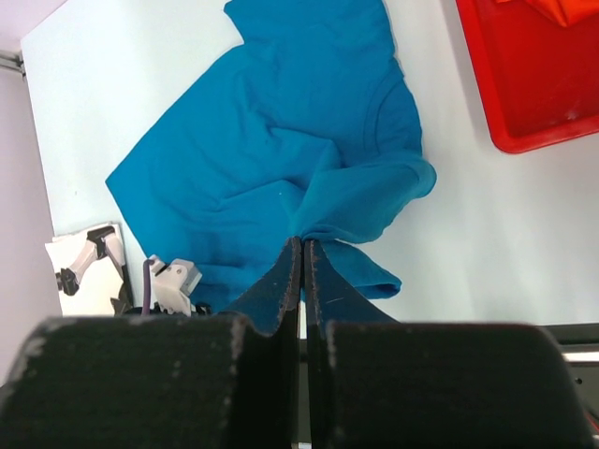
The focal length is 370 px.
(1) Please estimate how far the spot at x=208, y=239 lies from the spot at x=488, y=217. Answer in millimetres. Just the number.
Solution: 407
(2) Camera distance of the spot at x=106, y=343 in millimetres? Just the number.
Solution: 39
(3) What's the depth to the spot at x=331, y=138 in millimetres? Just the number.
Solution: 484
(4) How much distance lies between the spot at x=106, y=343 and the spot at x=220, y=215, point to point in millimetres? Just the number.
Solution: 549
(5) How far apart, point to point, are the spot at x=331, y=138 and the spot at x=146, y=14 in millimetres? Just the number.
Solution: 430
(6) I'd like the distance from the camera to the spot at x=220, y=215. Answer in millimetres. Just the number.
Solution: 576
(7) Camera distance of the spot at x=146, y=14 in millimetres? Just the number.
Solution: 634
